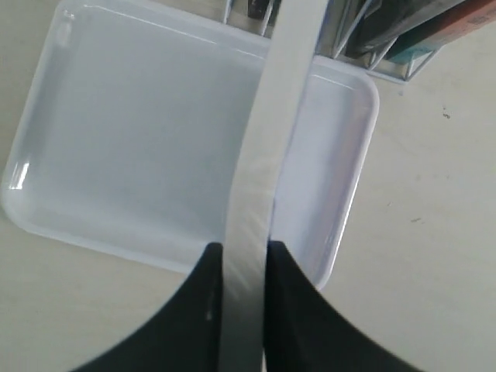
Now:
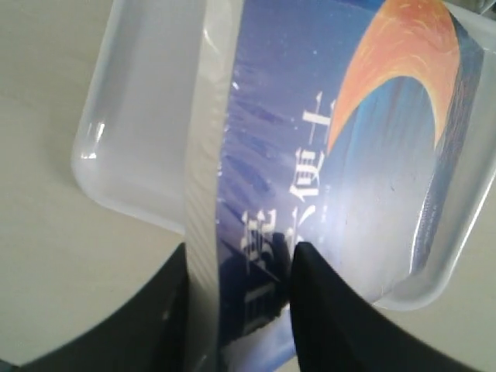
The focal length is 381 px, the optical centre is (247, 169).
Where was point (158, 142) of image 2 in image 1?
[80, 172]
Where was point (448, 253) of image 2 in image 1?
[329, 245]
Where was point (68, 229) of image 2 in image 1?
out of view
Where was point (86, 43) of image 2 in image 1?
[12, 92]
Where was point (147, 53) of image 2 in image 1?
[66, 98]
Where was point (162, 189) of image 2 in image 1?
[85, 213]
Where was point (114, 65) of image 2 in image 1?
[37, 109]
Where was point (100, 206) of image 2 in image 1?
[28, 233]
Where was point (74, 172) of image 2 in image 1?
[3, 204]
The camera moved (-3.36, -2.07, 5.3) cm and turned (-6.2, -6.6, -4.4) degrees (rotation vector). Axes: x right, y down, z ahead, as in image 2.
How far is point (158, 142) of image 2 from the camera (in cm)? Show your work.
Same point in image 1: (80, 172)
Lens distortion: small
Corrected for the turn = (80, 172) rotated by (6.2, 6.6, 4.4) degrees = (131, 121)
Parallax in x = 131 - 158 = -27 px
Pixels from centre = 131 - 247 = -116 px
Depth = (focal length · move right - pixels from centre · move ahead) / parallax = (381 · (-3.36) - (-116) · 5.3) / (-27) = (-1280.16 - (-614.8)) / (-27) = -665.36 / (-27) = 24.6 cm
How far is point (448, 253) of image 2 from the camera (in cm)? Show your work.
Same point in image 1: (329, 245)
Lens distortion: small
Corrected for the turn = (329, 245) rotated by (6.2, 6.6, 4.4) degrees = (370, 212)
Parallax in x = 370 - 448 = -78 px
Pixels from centre = 370 - 247 = 123 px
Depth = (focal length · move right - pixels from centre · move ahead) / parallax = (381 · (-3.36) - 123 · 5.3) / (-78) = (-1280.16 - 651.9) / (-78) = -1932.06 / (-78) = 24.8 cm
